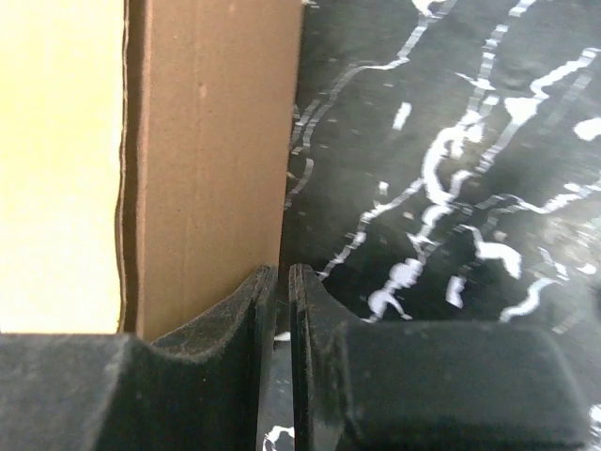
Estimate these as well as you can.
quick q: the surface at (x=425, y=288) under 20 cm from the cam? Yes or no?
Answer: Yes
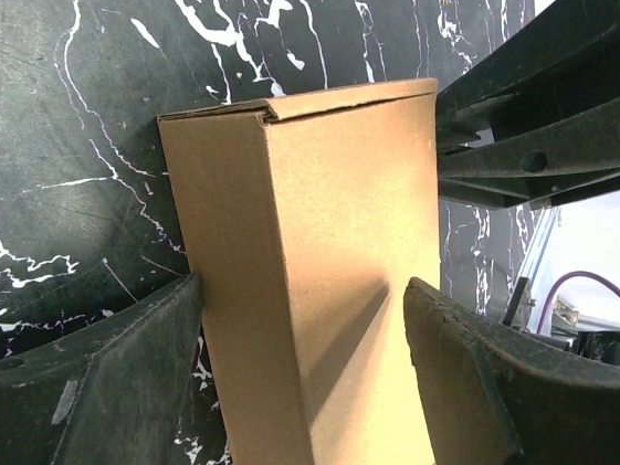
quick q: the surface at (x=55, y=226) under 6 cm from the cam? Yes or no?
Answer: No
